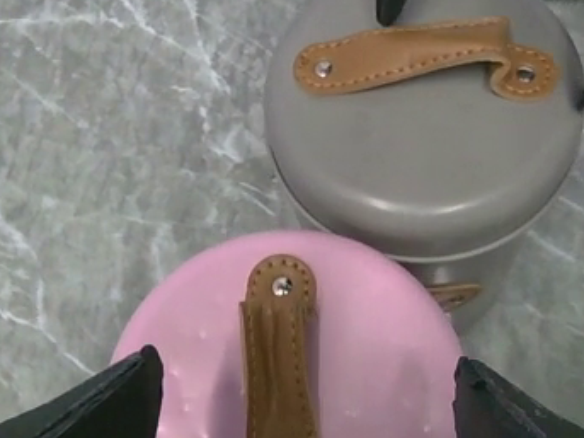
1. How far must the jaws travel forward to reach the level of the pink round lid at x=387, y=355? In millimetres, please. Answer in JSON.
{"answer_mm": 24}
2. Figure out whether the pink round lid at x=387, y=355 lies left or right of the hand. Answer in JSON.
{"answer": "right"}
